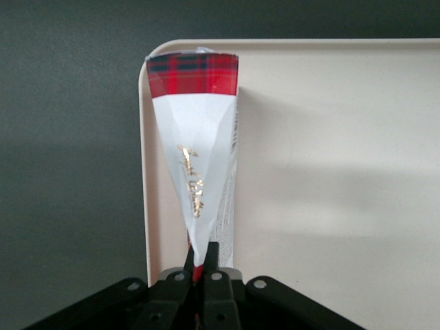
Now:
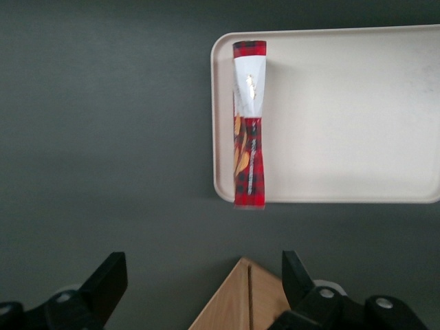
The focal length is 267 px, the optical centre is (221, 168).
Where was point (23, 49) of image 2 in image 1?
out of view
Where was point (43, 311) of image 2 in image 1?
on the gripper
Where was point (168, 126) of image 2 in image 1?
[66, 206]
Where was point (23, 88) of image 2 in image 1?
out of view
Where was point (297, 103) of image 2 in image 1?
[301, 174]
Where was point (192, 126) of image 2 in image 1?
[108, 209]
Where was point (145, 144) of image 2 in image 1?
[24, 236]
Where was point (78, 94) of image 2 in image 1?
out of view
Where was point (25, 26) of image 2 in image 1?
out of view
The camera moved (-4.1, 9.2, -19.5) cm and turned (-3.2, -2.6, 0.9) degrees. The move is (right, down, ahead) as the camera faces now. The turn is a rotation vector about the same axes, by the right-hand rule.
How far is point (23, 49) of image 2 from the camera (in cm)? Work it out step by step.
Same point in image 1: out of view, so can't triangulate
Depth ≈ 43.5 cm
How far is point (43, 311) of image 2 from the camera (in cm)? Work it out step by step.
Same point in image 1: it moves with the camera, so can't triangulate
Depth ≈ 9.9 cm
